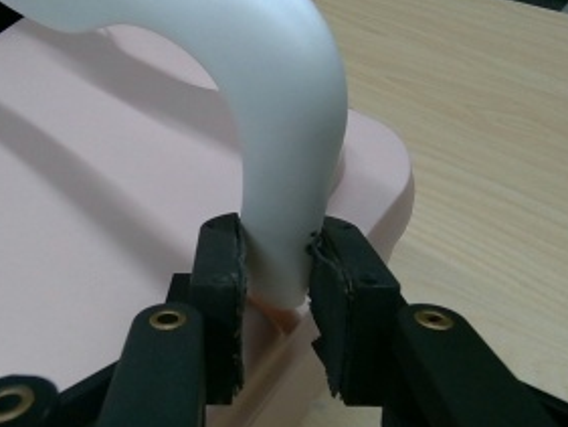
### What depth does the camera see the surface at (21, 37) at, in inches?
Roughly 7.7 inches.

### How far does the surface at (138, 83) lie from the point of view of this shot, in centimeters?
Roughly 17.9 centimeters.

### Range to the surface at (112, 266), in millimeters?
Roughly 115 millimeters.

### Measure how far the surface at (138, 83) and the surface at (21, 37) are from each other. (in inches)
Roughly 2.8 inches.

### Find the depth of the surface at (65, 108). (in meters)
Roughly 0.172 meters.

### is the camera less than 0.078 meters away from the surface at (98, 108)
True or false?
False.

